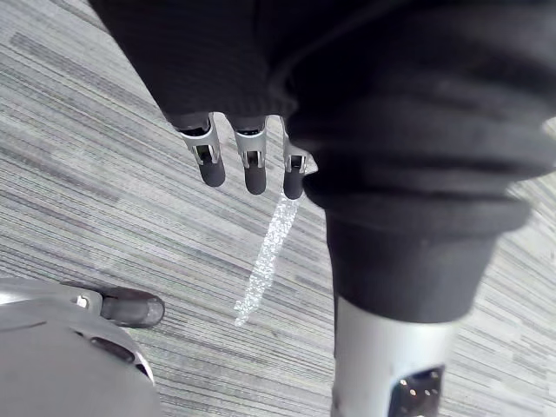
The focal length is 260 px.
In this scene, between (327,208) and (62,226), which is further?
(62,226)

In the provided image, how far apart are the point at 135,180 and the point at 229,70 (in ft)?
1.723

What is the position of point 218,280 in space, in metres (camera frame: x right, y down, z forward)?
(-0.136, 0.125, 0.532)

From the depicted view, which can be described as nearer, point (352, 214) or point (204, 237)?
point (352, 214)

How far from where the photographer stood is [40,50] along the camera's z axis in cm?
48.2

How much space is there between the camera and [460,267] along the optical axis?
0.204 ft

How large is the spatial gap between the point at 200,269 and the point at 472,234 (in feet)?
1.708

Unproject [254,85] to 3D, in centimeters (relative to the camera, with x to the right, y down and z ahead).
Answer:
(-0.9, -3.8, 7.4)

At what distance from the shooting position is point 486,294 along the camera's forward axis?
0.845 metres

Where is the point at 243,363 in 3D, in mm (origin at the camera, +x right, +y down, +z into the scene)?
(-84, 290, 527)

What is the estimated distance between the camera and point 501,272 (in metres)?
0.892

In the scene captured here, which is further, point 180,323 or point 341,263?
point 180,323

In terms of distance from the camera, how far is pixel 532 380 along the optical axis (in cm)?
90.5

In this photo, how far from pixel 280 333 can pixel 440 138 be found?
0.574m

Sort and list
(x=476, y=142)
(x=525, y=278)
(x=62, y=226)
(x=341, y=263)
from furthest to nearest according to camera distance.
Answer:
(x=525, y=278) > (x=62, y=226) > (x=341, y=263) > (x=476, y=142)

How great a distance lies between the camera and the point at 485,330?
82.5 cm

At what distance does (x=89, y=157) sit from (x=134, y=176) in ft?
0.270

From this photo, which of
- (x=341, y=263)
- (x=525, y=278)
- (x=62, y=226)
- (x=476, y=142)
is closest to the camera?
(x=476, y=142)

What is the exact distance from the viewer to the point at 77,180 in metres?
0.479

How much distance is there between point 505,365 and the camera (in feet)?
2.782

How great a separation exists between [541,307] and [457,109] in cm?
135.9

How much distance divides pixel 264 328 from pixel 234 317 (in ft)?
0.226

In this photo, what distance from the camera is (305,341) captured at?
58.3cm
